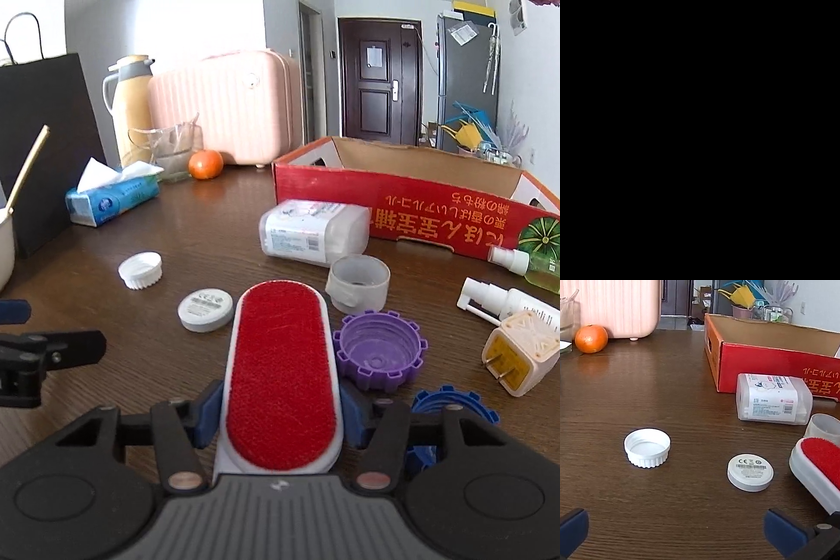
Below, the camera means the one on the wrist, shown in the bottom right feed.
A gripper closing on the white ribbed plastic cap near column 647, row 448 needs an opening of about 4.1 cm.
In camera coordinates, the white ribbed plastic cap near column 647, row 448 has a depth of 24.4 cm.
